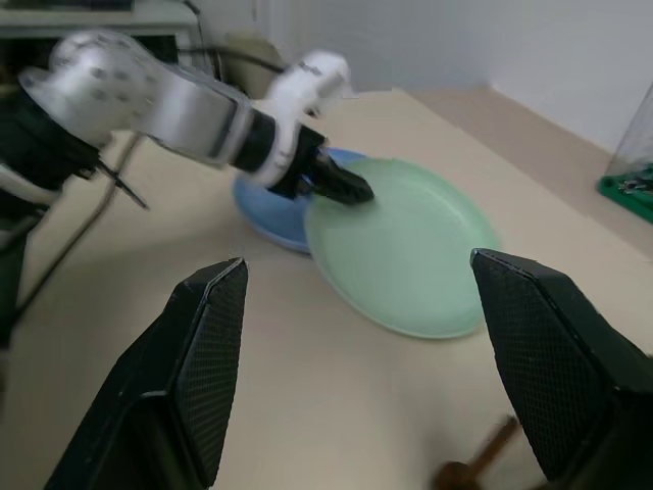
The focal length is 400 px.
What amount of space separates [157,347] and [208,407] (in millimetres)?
15

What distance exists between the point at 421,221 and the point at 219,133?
0.22m

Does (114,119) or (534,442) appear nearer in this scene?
(534,442)

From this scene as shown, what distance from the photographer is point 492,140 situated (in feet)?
2.05

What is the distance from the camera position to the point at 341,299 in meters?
0.34

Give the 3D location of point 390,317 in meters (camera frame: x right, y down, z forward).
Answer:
(0.056, 0.059, 0.324)

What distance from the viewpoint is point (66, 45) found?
0.24 meters

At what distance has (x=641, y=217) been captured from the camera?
1.599 ft

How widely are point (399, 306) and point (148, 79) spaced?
0.813ft

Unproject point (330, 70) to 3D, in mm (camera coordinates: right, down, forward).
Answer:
(8, -137, 317)

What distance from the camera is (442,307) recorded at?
0.34 meters

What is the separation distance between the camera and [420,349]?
12.03 inches

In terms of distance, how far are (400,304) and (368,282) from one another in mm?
33

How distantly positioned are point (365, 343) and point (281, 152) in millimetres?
159

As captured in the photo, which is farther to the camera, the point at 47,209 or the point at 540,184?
the point at 540,184

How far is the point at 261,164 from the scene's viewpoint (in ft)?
1.03

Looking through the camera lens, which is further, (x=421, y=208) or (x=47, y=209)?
(x=421, y=208)

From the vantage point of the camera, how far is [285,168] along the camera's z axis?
31.9 centimetres

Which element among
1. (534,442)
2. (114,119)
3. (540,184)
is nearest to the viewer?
(534,442)

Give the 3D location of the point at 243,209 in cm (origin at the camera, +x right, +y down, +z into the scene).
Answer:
(-7.6, -3.4, 39.7)

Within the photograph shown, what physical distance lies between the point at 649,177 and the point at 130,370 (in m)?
0.66

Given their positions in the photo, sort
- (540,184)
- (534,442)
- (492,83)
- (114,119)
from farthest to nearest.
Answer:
(492,83) > (540,184) > (114,119) > (534,442)

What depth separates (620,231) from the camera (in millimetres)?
461
